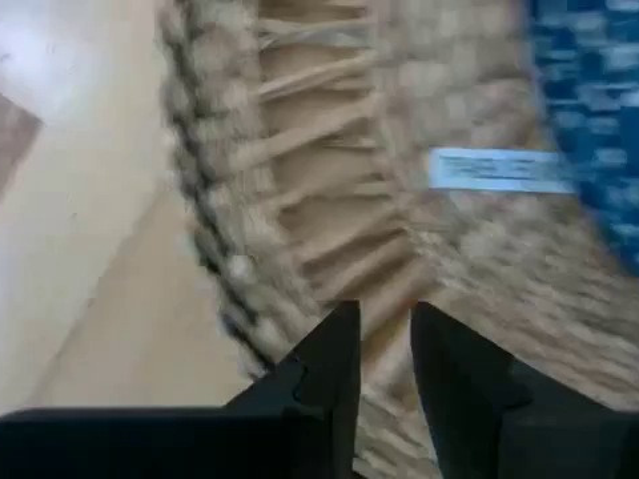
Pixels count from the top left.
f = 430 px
For this image, determine the depth of the spot at <51, 342>.
Answer: 0.147 metres
How far apart, point to point, are the spot at <344, 178> and the spot at <108, 228>?
Answer: 0.077 metres
The spot at <108, 228> — depth?
Answer: 0.142 metres
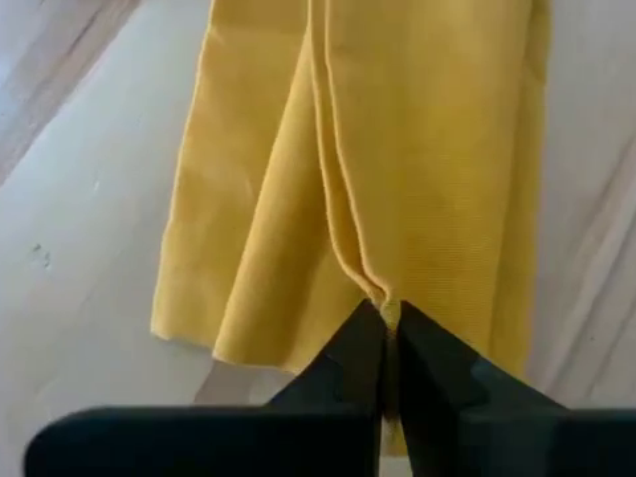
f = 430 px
For this image, determine the depth of the spot at <461, 221>.
Answer: 0.121 metres
How far apart, point to point, are the spot at <545, 308> and the spot at <461, 221>?
Answer: 0.047 metres
The spot at <545, 308> — depth?
Answer: 0.137 metres
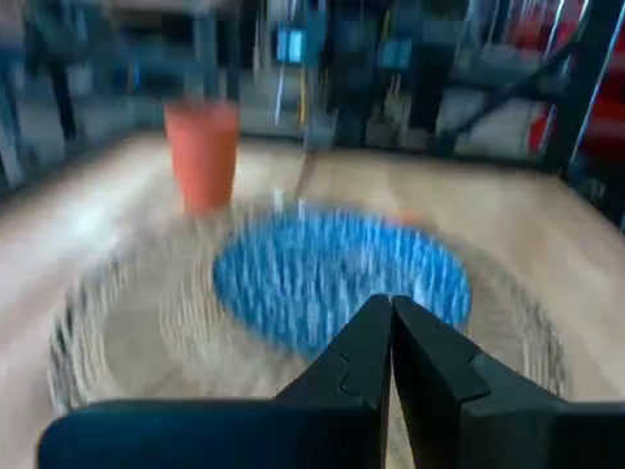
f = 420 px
For this image, determine the depth of the spot at <60, 375>.
Answer: 0.261 metres
How far apart, point to point, are the spot at <121, 416> and the spot at <248, 272>?
Answer: 0.312 metres
The spot at <100, 198> — depth?
Answer: 0.465 metres
